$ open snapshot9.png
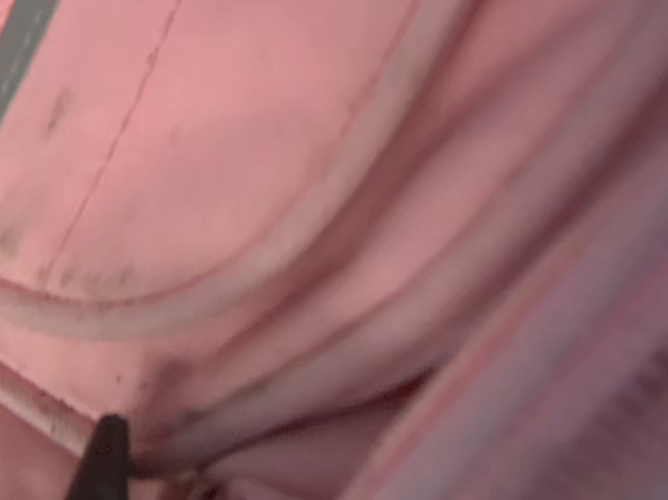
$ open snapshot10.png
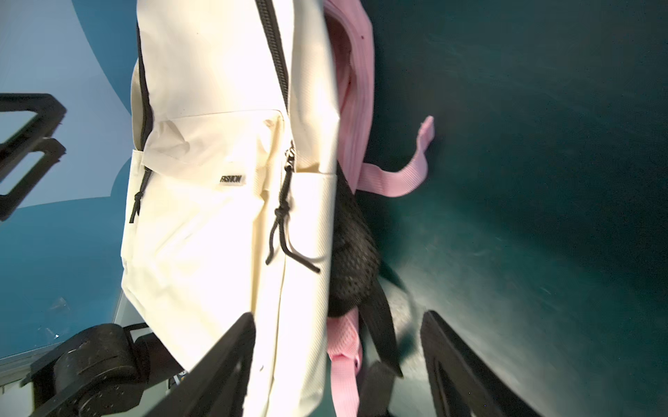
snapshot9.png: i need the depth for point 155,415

10.8 centimeters.

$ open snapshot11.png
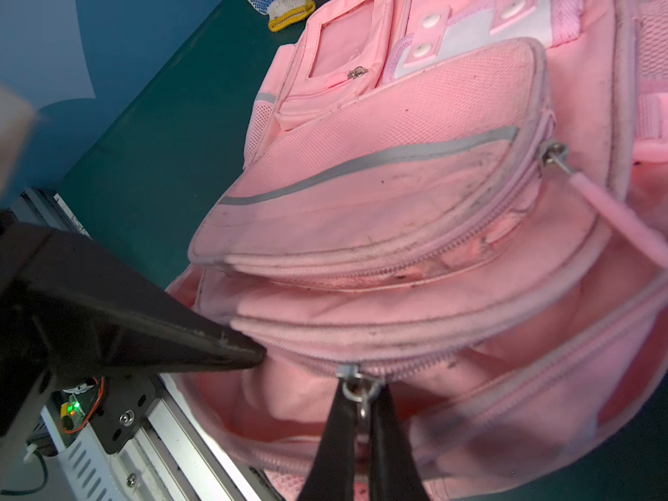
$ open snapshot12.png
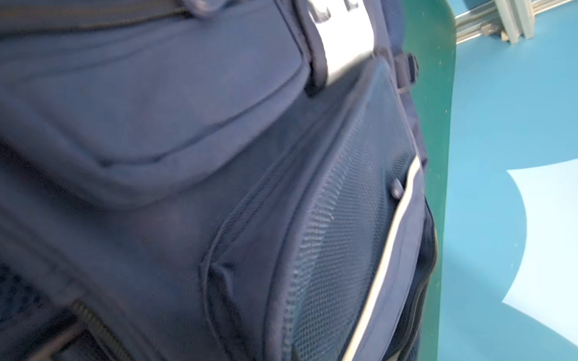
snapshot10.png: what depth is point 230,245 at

20.7 centimeters or so.

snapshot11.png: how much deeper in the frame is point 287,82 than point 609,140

Around 19.9 centimeters, I think.

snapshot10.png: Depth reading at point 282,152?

It's about 17.6 centimeters away.

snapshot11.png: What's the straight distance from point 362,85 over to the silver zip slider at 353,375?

They're about 20.0 centimeters apart.

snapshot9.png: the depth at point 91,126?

About 9.5 centimeters from the camera.

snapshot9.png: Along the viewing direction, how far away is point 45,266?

Point 45,266 sits about 10.2 centimeters away.

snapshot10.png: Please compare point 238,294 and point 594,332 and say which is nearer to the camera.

Point 594,332, it seems.

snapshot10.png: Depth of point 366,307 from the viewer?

I'd say 18.6 centimeters.

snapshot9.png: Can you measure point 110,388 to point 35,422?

Straight line: 1.7 centimeters.

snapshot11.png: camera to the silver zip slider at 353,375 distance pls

Close to 9.3 centimeters.

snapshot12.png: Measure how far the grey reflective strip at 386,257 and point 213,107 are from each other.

12.2 centimeters

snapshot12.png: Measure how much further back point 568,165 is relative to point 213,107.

My estimate is 30.8 centimeters.

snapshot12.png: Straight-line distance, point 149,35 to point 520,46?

Just about 57.6 centimeters.

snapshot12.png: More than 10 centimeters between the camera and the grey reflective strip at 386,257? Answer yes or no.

Yes

